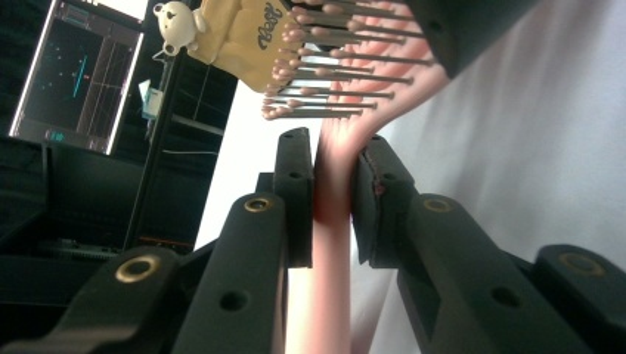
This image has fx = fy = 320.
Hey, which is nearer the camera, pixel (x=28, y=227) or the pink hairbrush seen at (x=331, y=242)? the pink hairbrush seen at (x=331, y=242)
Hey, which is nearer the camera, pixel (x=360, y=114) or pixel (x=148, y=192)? pixel (x=360, y=114)
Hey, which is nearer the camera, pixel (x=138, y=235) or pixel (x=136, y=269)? pixel (x=136, y=269)
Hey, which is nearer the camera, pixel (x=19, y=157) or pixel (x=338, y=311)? pixel (x=338, y=311)
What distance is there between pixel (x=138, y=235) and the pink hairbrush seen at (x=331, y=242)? 45.2 in
